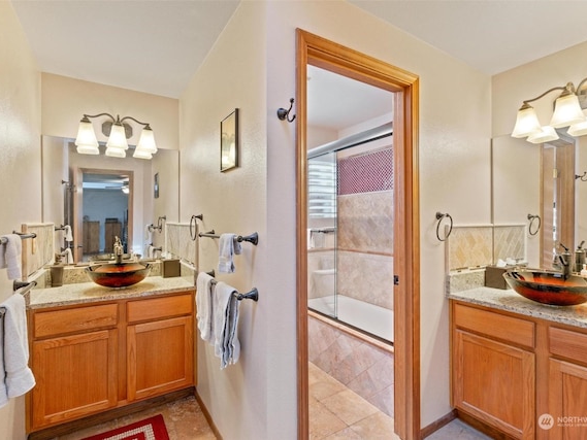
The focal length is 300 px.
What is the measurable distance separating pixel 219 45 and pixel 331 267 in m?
2.81

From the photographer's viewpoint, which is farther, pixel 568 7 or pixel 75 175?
pixel 75 175

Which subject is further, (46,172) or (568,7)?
(46,172)

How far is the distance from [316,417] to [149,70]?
2776 mm

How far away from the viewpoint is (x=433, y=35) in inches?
73.4

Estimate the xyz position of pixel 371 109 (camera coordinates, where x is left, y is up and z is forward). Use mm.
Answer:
(-840, 1188, 3265)

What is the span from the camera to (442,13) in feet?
5.46

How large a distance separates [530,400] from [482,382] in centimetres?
26

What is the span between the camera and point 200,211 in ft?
7.10

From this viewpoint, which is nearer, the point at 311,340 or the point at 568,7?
the point at 568,7

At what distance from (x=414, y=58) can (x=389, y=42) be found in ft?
0.74

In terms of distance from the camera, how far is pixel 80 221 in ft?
7.70

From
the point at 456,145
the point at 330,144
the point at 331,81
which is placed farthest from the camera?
the point at 330,144

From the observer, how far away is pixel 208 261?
2013mm

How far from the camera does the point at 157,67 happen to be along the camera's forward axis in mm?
2153

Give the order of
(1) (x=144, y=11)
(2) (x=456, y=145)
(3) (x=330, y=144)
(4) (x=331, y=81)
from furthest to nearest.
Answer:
(3) (x=330, y=144), (4) (x=331, y=81), (2) (x=456, y=145), (1) (x=144, y=11)

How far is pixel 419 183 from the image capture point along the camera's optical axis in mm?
1897

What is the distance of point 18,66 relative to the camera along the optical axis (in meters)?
1.60

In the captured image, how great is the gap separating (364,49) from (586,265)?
1908 millimetres

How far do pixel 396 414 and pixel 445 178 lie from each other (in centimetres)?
157

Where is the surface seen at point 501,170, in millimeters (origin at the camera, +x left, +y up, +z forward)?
(-1559, 371, 2304)

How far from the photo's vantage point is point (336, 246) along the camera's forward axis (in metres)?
3.92

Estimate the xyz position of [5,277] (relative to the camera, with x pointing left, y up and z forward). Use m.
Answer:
(1.44, -0.29, 1.46)
